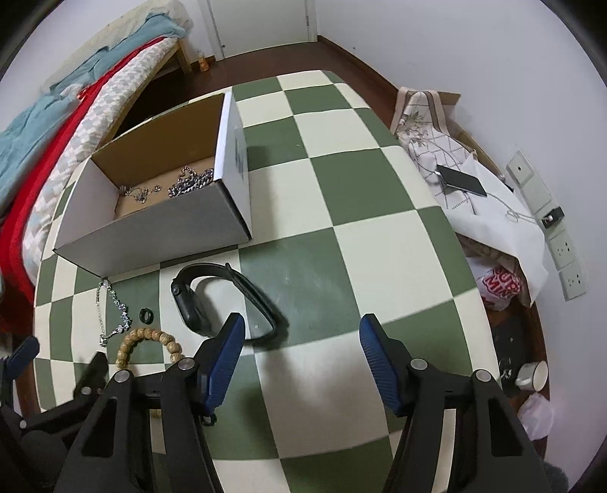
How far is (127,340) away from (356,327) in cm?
18.6

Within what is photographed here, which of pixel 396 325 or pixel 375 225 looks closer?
pixel 396 325

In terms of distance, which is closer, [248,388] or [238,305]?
[248,388]

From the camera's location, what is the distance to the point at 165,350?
0.495 feet

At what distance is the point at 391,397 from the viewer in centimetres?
6.4

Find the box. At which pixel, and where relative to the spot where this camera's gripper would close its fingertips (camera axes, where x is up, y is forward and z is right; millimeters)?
[152,228], offset (57, 4, -102)

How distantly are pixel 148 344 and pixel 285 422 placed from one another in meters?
0.123

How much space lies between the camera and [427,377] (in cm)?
6.2

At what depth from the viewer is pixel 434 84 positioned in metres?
0.634

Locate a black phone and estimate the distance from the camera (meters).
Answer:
[461, 180], 0.483 meters

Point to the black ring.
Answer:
[146, 316]

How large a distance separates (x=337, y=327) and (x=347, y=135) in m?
0.194

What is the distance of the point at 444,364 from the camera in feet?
0.437

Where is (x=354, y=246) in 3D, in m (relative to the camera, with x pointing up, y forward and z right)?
(0.009, 0.174, 0.040)

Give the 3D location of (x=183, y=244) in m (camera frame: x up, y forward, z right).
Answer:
(0.010, 0.160, -0.089)

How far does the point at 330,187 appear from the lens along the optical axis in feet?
0.644

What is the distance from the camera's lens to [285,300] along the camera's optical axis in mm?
162

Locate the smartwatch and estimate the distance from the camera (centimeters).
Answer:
(194, 303), 13.8 centimeters

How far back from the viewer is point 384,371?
7.4 cm

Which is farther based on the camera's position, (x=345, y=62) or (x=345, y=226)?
(x=345, y=62)

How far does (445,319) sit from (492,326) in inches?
24.30
